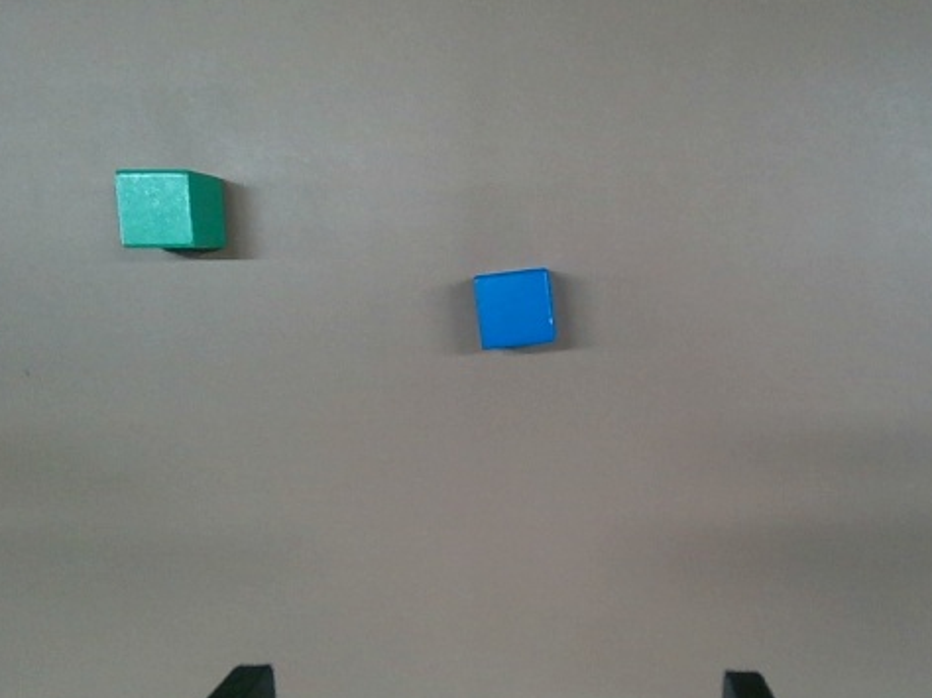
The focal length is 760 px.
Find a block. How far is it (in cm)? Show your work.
Location: (170, 207)
Edges: (170, 170), (170, 248)
Span in the image = 248 - 170 = 78 px
Physical span ~ 5.0 cm
Depth = focal length * physical span / span in the image = 760 * 5.0 / 78 = 48.7 cm
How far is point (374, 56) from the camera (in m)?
0.52
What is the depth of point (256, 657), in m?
0.60
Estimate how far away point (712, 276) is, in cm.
55.0
